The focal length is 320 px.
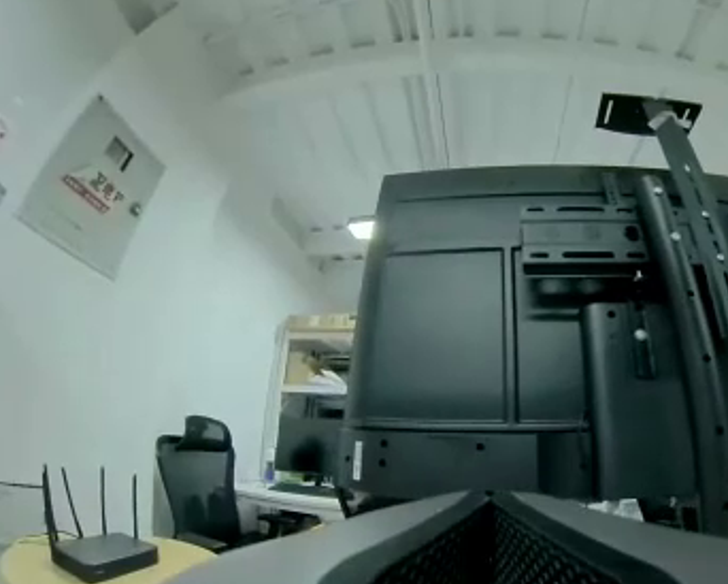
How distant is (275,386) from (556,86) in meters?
2.710

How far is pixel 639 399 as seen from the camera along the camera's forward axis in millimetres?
317

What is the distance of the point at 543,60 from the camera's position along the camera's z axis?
3.946 ft

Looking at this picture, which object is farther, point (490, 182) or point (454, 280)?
point (490, 182)

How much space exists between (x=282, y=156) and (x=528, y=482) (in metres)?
2.529

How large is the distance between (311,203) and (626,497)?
2.862m

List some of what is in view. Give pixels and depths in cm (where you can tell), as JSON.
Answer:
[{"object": "black screen", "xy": [443, 344], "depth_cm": 51.7}, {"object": "office chair", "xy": [192, 476]}, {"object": "router", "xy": [103, 557]}]

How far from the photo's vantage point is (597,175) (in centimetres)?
55.7

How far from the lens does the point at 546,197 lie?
56.9 cm

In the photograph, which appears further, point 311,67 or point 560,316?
point 311,67

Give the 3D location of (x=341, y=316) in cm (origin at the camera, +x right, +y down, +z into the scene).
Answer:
(-16.9, 18.2, 250.1)

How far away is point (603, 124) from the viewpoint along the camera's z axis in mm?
600

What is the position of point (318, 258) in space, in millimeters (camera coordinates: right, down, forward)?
(-472, -338, 3485)

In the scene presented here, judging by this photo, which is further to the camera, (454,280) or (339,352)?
(339,352)

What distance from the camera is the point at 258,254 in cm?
251.6

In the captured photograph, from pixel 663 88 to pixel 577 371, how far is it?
184.7 centimetres

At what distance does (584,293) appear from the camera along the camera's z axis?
0.450 m

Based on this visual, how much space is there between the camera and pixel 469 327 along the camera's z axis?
511 millimetres
